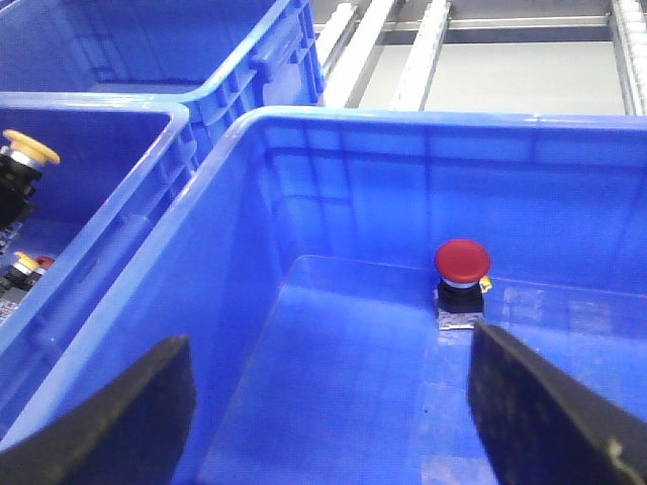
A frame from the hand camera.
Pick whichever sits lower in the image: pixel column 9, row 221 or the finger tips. the finger tips
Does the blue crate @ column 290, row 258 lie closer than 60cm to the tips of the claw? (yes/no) yes
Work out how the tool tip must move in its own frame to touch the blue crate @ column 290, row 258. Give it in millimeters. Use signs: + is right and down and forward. [-30, 112, 320]
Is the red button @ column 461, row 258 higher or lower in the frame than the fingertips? higher
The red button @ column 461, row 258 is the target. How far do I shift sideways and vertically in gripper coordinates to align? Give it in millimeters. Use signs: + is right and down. [96, 68]
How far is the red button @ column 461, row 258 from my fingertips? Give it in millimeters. 249
